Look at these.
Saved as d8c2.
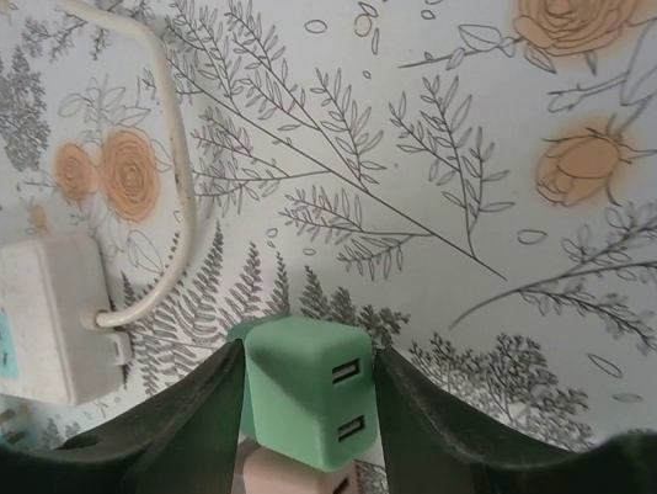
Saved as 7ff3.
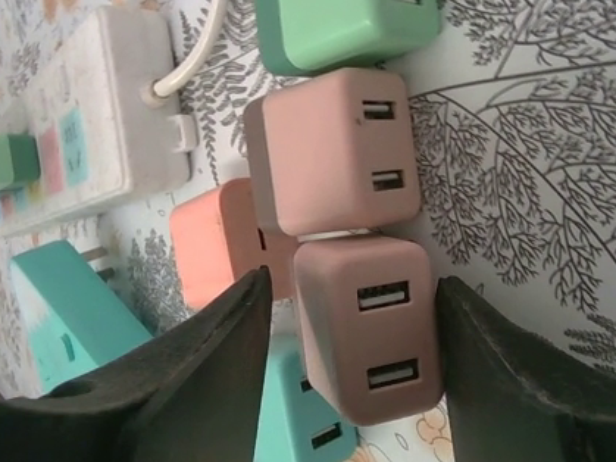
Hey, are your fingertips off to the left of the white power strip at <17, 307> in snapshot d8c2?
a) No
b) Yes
a

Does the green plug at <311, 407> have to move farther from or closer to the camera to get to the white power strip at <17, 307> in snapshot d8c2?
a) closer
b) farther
b

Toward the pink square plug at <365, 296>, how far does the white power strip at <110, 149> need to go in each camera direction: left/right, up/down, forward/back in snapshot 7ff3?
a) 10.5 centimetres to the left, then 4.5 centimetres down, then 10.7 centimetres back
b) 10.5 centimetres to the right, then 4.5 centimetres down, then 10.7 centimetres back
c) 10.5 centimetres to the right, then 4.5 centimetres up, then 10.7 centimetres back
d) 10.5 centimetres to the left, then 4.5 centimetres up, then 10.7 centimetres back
b

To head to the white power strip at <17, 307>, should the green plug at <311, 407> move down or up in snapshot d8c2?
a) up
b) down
a

